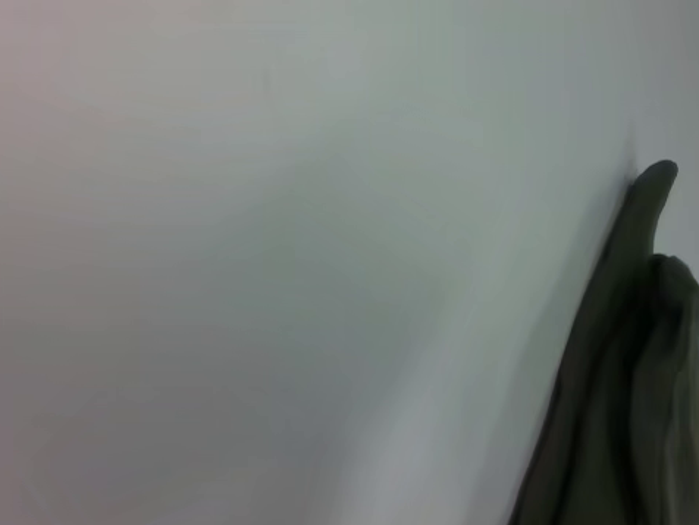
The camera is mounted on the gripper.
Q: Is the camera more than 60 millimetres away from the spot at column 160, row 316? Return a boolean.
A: true
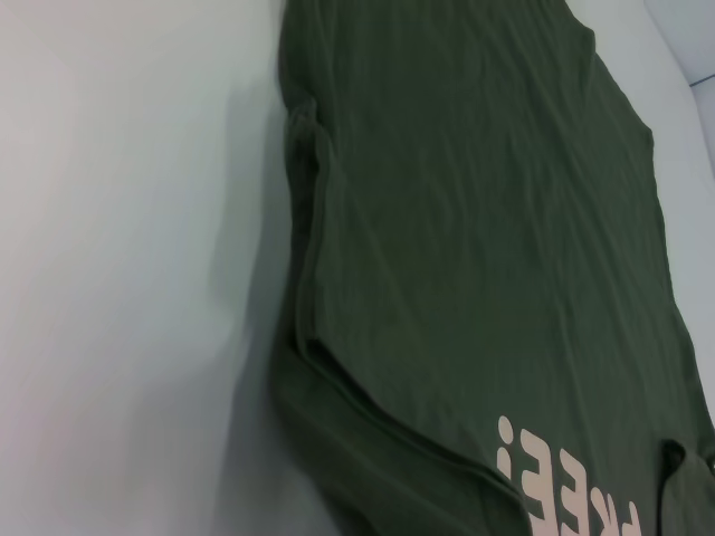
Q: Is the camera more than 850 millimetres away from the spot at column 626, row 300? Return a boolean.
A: false
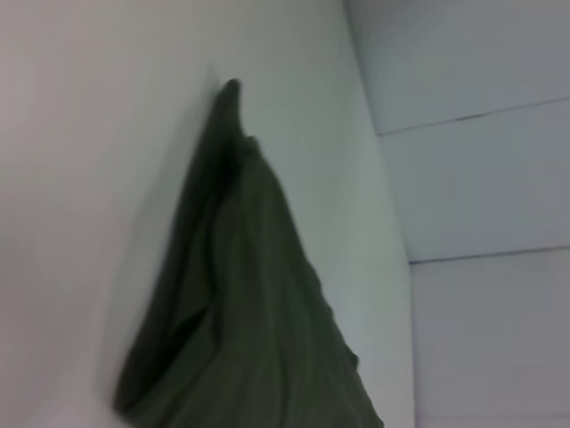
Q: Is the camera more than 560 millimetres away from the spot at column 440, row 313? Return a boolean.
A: true
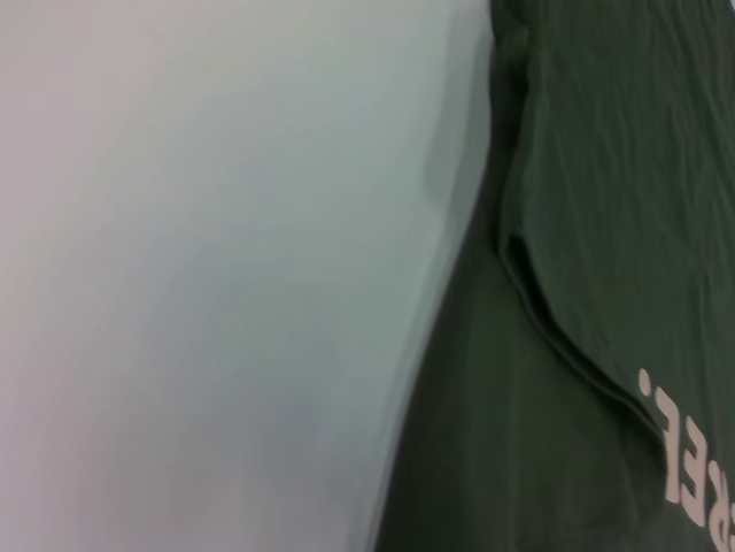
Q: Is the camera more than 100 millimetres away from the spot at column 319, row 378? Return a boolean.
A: true
